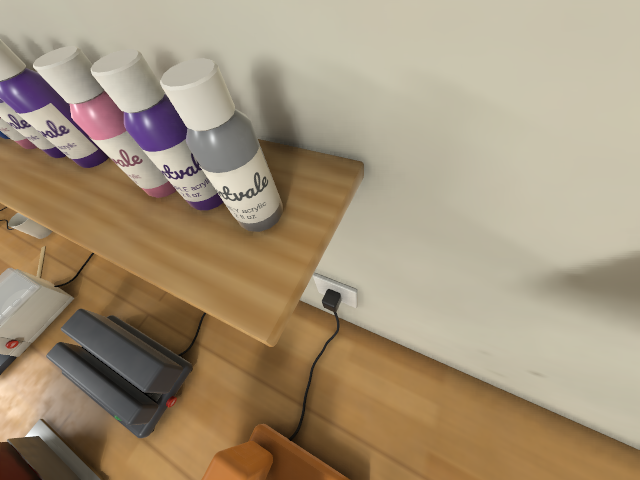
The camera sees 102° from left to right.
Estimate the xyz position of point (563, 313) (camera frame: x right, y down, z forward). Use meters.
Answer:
(0.234, 0.071, 0.251)

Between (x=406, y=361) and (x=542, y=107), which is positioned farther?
(x=406, y=361)

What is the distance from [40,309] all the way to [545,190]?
3.568 feet

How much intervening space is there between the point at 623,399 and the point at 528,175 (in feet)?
1.33

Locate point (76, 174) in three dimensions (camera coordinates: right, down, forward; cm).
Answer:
(-22.8, -6.1, 24.4)

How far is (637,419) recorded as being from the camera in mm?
370

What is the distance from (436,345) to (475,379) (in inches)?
5.97

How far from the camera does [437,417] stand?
0.53 m

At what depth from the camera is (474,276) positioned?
0.27 metres

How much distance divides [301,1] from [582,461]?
2.567ft

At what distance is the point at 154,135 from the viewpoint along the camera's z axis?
14.3cm

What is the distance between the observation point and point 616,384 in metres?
0.32

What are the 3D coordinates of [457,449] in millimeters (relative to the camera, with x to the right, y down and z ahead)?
(262, 399, 498)

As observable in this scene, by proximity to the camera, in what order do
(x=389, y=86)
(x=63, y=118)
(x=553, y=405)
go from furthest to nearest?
(x=553, y=405) → (x=63, y=118) → (x=389, y=86)

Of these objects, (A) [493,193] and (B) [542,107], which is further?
(A) [493,193]

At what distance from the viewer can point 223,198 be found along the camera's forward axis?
6.09 inches

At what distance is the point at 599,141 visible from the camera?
0.424 ft

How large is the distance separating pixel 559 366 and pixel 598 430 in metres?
0.30

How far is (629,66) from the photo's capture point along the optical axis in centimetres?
10.5

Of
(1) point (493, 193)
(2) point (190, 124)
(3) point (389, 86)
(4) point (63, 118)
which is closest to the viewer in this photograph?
(2) point (190, 124)

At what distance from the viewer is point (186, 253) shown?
17.9 cm

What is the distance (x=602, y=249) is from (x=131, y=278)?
39.44 inches

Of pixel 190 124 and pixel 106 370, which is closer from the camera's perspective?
pixel 190 124
